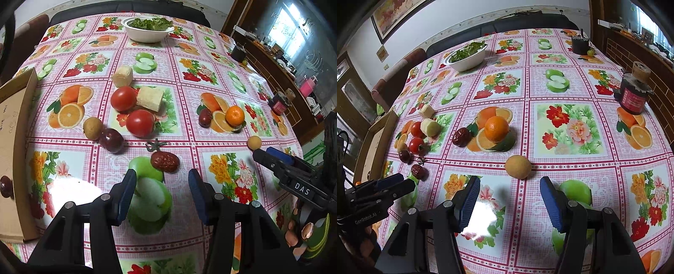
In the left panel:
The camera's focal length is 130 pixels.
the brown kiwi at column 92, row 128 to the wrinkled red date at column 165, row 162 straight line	87 millimetres
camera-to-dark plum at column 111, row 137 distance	127 millimetres
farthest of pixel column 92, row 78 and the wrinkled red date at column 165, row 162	pixel column 92, row 78
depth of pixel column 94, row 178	124 millimetres
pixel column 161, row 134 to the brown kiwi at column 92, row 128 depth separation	39 millimetres
